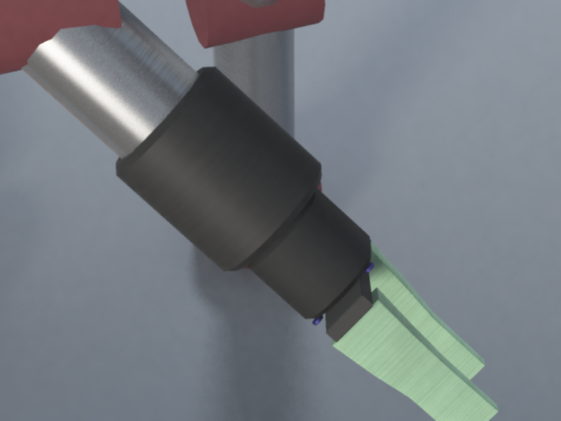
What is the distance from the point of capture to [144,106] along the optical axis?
71.2 cm

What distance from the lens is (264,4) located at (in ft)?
3.191

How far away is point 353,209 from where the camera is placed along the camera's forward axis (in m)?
1.154

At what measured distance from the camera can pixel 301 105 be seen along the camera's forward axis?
121.0 centimetres

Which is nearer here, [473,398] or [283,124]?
[473,398]

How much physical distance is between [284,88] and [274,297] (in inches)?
5.40

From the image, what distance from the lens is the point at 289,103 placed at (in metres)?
1.053

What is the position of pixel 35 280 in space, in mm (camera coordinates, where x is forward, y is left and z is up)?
(1121, 143, -41)

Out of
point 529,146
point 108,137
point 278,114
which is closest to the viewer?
point 108,137

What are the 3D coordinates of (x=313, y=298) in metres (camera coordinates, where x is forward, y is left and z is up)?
(0.727, -0.012, -0.033)

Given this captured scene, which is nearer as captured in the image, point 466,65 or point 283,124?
point 283,124

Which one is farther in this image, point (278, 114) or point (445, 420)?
point (278, 114)

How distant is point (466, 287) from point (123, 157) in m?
0.425

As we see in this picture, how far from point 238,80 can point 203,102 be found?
12.35 inches

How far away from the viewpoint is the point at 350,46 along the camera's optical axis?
124.4 centimetres

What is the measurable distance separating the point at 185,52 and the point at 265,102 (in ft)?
0.712

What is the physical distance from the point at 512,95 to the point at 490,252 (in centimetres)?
12.9

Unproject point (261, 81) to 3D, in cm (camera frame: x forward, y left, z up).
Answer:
(102.4, 1.0, 6.9)

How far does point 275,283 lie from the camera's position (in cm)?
73.0

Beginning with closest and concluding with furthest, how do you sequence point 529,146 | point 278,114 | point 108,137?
point 108,137 → point 278,114 → point 529,146

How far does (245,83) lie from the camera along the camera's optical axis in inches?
40.33

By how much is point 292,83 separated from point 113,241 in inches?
6.54

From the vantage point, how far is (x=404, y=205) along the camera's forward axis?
115.5 cm
